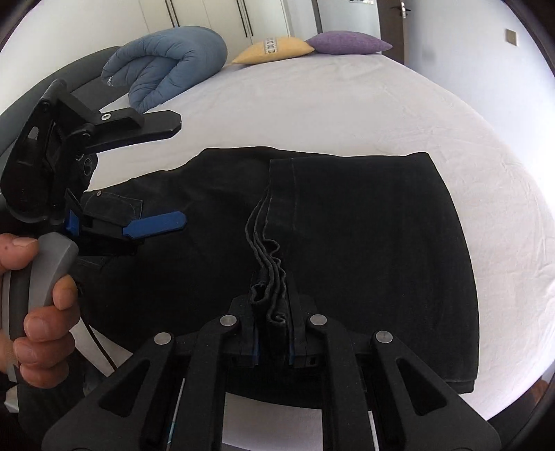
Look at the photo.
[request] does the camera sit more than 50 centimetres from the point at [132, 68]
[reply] yes
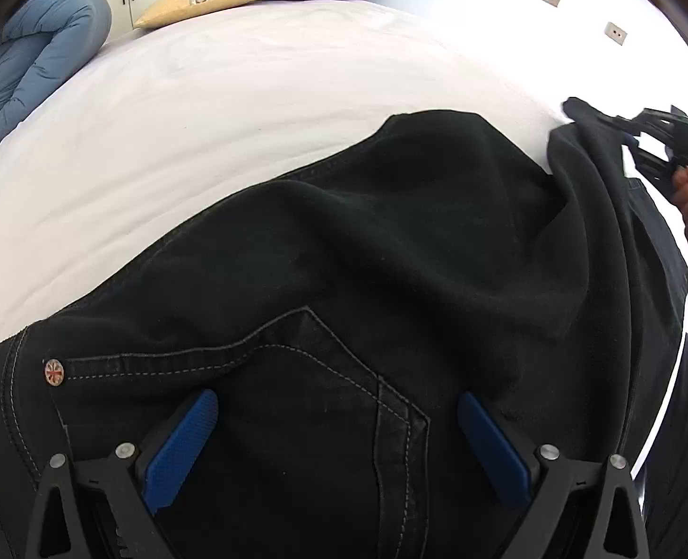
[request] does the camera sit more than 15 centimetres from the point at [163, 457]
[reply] no
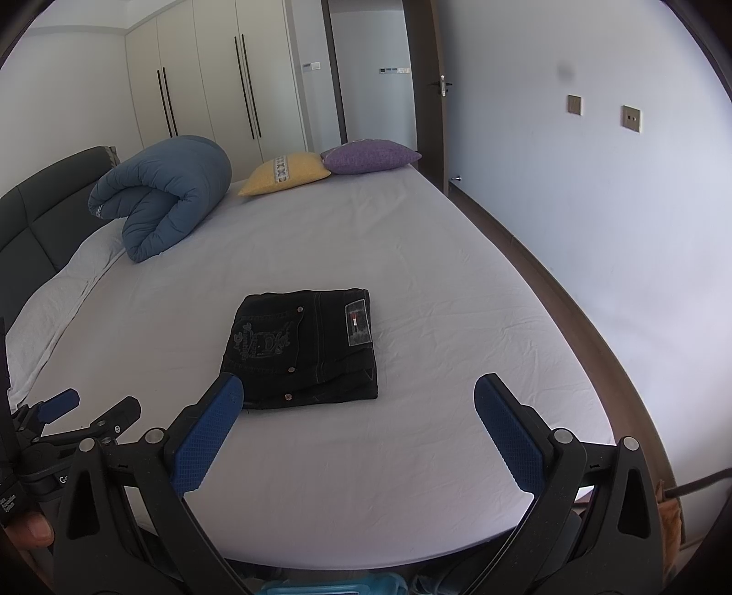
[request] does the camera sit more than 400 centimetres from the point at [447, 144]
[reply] no
